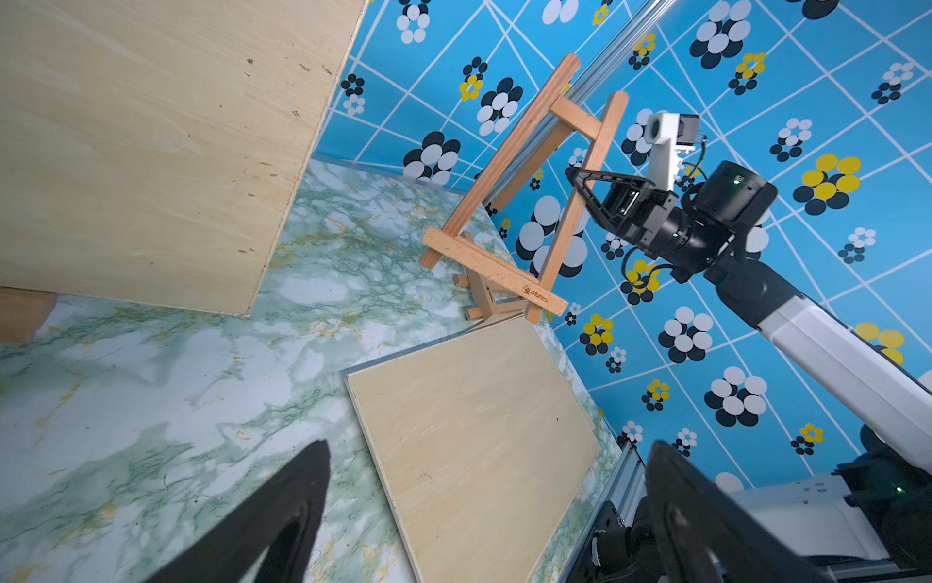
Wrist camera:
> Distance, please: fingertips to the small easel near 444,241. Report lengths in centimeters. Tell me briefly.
The small easel near 444,241 is located 33cm from the end effector's fingertips.
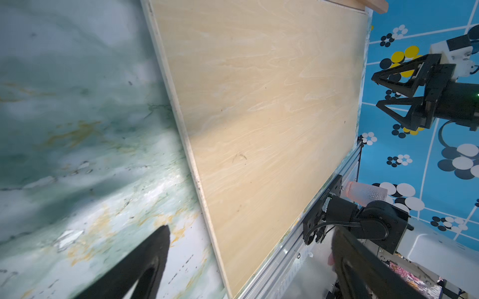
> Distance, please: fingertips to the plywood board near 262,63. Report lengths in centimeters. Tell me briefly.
The plywood board near 262,63 is located 15cm from the end effector's fingertips.
